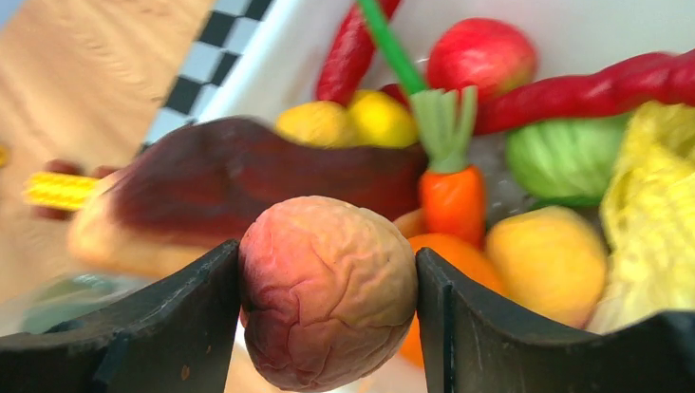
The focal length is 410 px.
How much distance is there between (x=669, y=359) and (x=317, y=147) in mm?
198

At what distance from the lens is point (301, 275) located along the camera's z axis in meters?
0.117

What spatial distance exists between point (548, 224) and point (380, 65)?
158 mm

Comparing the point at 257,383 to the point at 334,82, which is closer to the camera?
the point at 334,82

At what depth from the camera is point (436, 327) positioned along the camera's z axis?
0.109m

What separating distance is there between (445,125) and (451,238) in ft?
0.224

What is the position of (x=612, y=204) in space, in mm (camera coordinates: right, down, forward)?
(126, 4, 193)

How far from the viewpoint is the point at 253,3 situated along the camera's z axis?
0.381 m

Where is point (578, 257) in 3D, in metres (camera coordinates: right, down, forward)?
(0.134, 0.035, 0.234)

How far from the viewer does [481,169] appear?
32.0 centimetres

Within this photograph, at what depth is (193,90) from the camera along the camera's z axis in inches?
14.79

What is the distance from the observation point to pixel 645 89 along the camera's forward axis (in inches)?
7.14

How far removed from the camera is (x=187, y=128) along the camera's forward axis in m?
0.181

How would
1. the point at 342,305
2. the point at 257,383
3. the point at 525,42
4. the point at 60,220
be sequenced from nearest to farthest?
the point at 342,305 → the point at 525,42 → the point at 257,383 → the point at 60,220

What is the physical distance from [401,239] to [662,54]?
6.10 inches

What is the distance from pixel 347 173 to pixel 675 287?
16.4 cm

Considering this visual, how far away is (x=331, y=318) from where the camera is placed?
0.115 metres

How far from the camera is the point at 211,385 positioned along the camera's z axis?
11.1cm

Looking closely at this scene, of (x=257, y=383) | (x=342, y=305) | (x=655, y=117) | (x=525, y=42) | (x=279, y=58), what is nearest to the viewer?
(x=342, y=305)

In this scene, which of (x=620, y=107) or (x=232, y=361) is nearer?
(x=620, y=107)

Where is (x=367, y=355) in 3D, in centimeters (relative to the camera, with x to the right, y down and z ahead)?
(0.6, 4.8, 12.1)

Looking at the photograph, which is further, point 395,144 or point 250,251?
point 395,144

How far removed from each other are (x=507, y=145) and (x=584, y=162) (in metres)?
0.051
